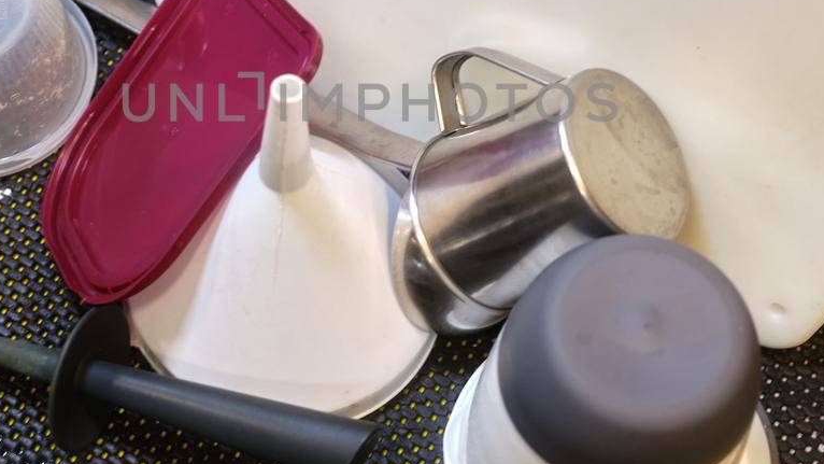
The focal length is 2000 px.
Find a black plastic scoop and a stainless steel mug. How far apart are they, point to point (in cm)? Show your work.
Black plastic scoop: at (79, 378), depth ~ 80.3 cm
Stainless steel mug: at (528, 187), depth ~ 76.9 cm
Gap in the image plane ~ 19.4 cm
Depth gap = 80.3 - 76.9 = 3.4 cm
Total distance = sqrt(gap in the image plane**2 + depth gap**2) = sqrt(19.4**2 + 3.4**2) = 19.7 cm
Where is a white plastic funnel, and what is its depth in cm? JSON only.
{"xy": [290, 282], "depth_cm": 81.2}
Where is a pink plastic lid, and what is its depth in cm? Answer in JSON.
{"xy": [173, 127], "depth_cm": 84.5}
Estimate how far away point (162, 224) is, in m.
0.830
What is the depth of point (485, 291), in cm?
80.4
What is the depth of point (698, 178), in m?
0.809
